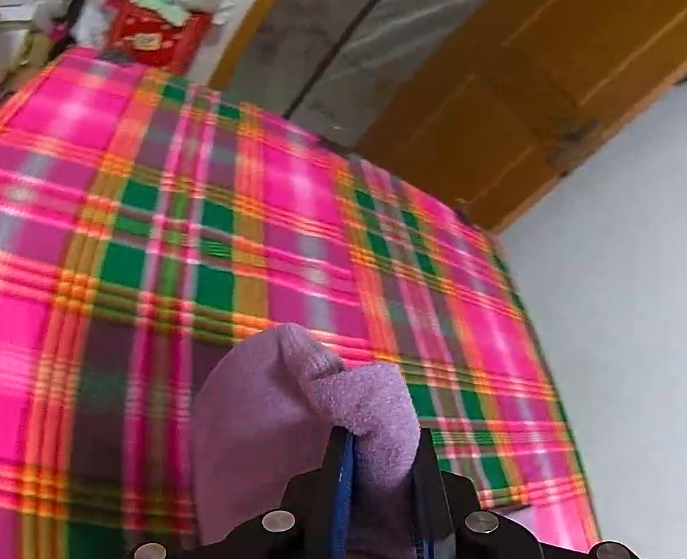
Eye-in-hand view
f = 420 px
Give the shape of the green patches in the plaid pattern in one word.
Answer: rectangular
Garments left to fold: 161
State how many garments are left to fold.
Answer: There are 161 garments left to fold.
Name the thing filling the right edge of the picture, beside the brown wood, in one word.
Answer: wall
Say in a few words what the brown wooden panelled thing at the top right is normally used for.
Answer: closing off a doorway
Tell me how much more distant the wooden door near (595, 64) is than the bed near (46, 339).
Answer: 75 cm
